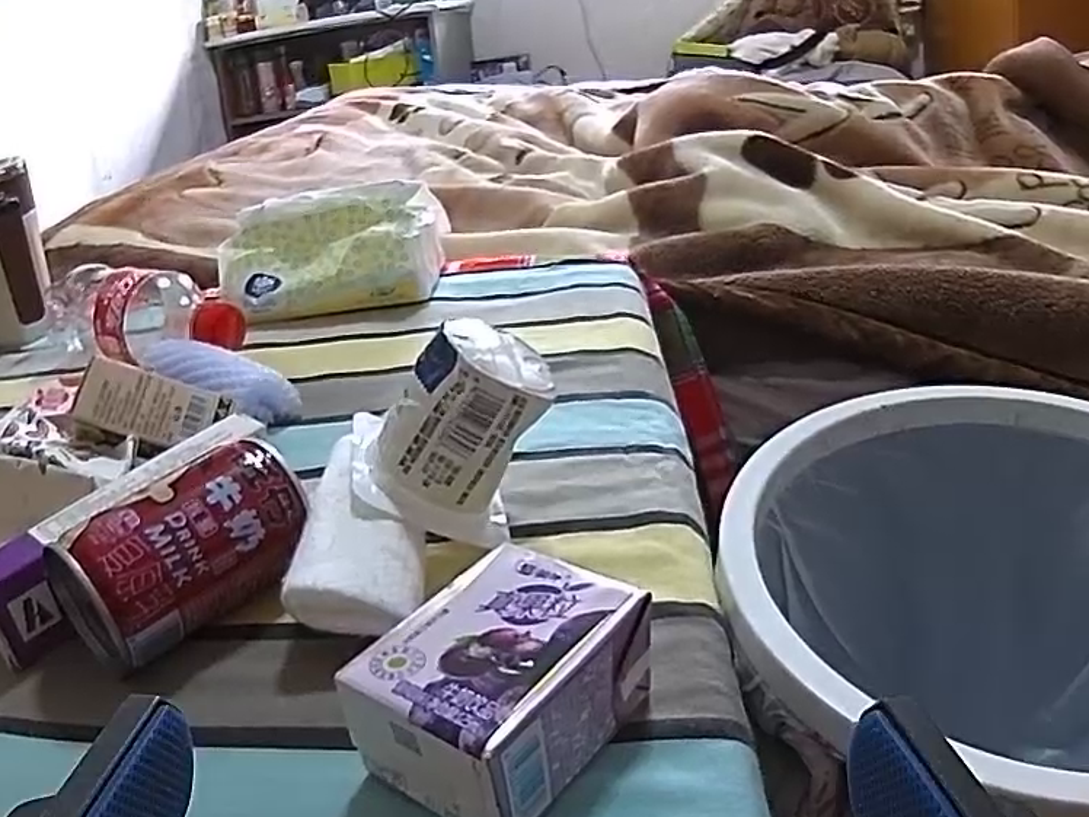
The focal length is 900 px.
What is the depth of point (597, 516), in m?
0.33
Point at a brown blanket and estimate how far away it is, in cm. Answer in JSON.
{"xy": [1044, 233], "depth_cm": 73.8}
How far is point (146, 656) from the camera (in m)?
0.27
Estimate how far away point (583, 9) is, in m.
2.57
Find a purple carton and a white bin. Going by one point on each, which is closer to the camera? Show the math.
Purple carton: pixel (498, 686), depth ~ 20.6 cm
White bin: pixel (1030, 599), depth ~ 36.2 cm
Depths: 20.6 < 36.2
Closer: purple carton
